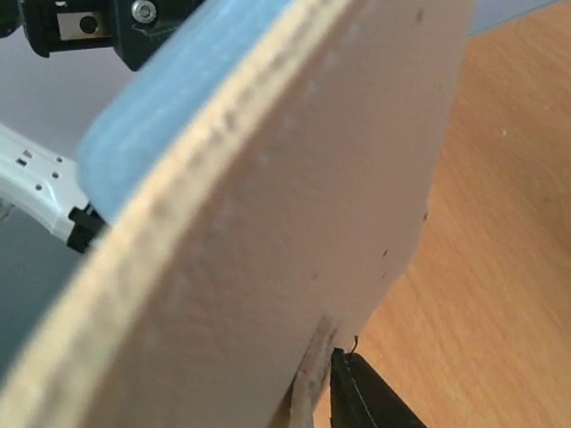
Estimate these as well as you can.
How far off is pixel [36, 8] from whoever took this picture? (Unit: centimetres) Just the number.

14.4

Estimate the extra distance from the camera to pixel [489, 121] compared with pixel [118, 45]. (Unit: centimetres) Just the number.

42.0

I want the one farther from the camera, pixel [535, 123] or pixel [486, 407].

pixel [535, 123]

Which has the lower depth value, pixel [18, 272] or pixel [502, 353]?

pixel [502, 353]

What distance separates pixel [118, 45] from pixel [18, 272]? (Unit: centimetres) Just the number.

58.6

